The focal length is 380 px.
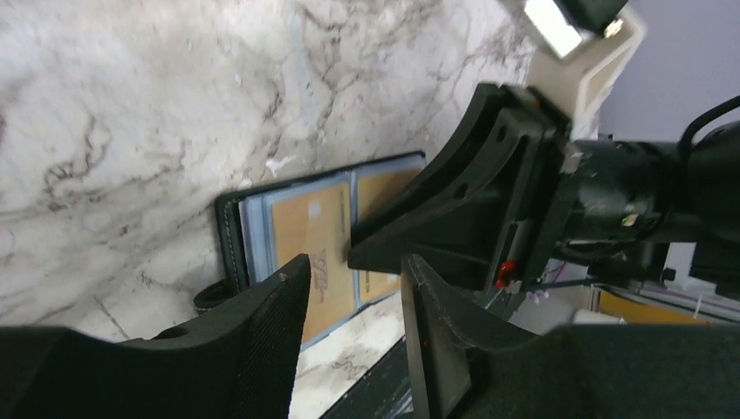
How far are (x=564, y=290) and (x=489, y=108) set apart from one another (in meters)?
0.59

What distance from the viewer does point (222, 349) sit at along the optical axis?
6.3 centimetres

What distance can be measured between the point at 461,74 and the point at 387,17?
3.74 inches

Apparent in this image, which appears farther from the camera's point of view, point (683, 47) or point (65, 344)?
point (683, 47)

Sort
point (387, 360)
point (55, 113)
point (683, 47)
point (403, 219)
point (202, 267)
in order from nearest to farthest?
point (55, 113)
point (202, 267)
point (403, 219)
point (387, 360)
point (683, 47)

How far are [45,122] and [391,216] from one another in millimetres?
160

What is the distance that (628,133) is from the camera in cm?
65.1

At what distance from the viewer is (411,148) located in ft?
0.90

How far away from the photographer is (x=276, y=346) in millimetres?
96

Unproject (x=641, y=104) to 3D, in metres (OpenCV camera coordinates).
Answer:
(0.443, -0.182, 0.619)

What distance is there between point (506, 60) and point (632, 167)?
209 millimetres

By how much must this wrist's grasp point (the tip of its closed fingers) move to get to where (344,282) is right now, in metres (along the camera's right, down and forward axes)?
(-0.011, 0.024, 0.089)

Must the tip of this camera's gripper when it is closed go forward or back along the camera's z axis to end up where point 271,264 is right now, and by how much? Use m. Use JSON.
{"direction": "forward", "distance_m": 0.044}

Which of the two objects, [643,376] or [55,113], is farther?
[55,113]

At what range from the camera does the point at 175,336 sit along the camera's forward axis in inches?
2.72

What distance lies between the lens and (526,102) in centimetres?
17.8

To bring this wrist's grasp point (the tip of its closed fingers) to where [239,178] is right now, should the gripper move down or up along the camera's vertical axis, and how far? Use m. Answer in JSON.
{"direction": "up", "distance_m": 0.036}

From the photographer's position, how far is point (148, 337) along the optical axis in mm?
163

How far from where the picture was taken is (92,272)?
0.470 feet

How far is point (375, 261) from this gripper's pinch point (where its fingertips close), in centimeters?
7.4

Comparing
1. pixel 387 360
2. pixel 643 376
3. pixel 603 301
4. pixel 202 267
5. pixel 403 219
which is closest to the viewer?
pixel 643 376

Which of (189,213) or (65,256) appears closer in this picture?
(65,256)

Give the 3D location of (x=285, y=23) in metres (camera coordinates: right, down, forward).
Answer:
(-0.043, -0.093, 0.182)

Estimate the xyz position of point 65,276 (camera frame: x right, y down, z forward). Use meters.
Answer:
(-0.113, 0.023, 0.137)

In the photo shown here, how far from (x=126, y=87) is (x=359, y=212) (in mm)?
134

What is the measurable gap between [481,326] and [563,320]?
74.8cm

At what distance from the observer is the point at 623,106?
0.64 meters
